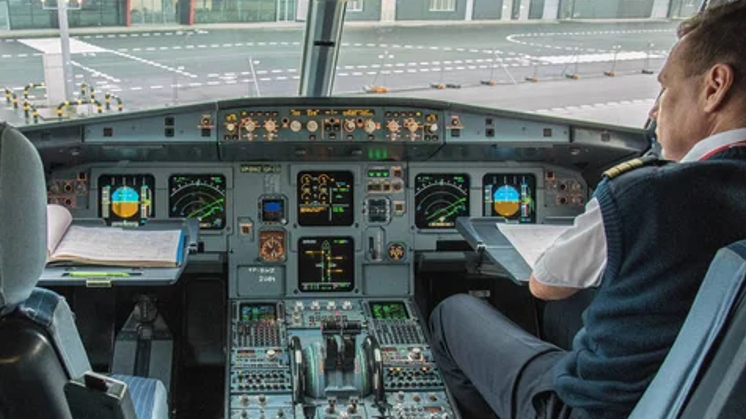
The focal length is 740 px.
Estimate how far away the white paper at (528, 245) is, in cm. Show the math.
Edge pixels: (497, 227), (569, 227)
True size ≈ 27.1 cm
Size in pixels = 569 - 497 = 72 px
Distance = focal length * true size / size in pixels = 740 * 27.1 / 72 = 278.5 cm
